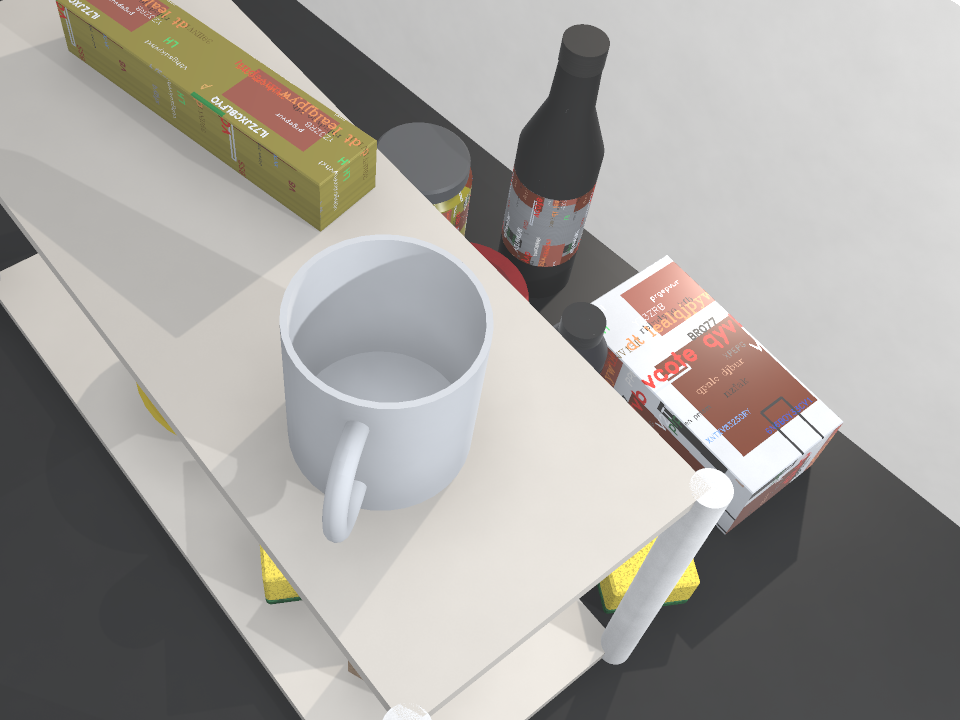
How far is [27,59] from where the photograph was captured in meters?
0.64

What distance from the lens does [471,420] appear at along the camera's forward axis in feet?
1.62

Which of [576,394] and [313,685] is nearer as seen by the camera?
[576,394]

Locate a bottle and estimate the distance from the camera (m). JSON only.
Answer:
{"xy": [557, 167], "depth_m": 0.758}

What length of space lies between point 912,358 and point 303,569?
0.78m

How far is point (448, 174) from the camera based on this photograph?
80.8cm

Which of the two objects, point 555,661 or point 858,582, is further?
point 858,582

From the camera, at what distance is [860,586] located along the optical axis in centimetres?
77.1

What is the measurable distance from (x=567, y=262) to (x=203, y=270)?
0.35 m

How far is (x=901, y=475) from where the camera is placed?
1194 millimetres

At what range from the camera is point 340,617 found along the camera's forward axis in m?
0.48

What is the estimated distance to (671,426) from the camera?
0.77 m

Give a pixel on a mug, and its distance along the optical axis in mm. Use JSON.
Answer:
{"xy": [382, 351], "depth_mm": 555}

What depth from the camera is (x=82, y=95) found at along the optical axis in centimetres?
63.3

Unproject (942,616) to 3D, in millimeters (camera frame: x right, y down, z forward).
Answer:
(315, 174, 765)

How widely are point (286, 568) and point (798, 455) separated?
392mm

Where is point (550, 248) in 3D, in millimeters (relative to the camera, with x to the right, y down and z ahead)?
(52, -82, 825)

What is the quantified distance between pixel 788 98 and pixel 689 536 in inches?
23.02

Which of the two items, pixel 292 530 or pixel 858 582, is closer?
pixel 292 530
